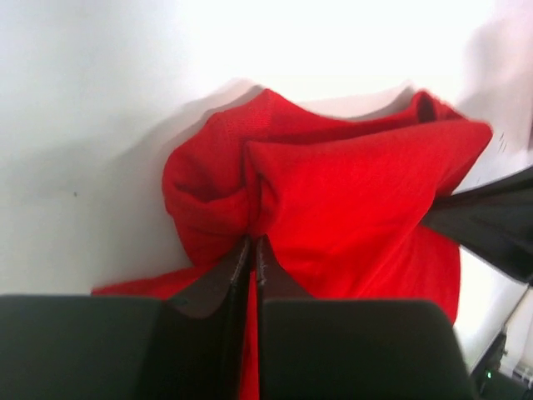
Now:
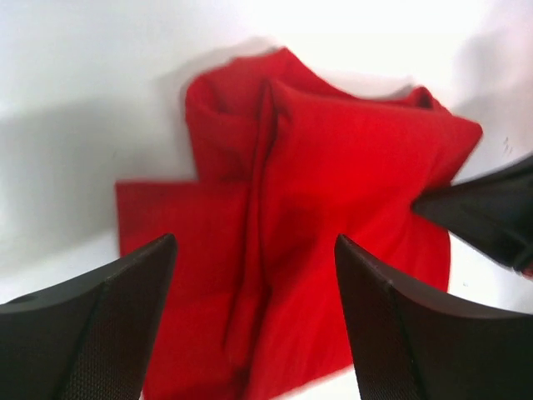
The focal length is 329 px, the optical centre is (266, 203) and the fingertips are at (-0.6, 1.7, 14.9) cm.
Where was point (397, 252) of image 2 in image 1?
[407, 273]
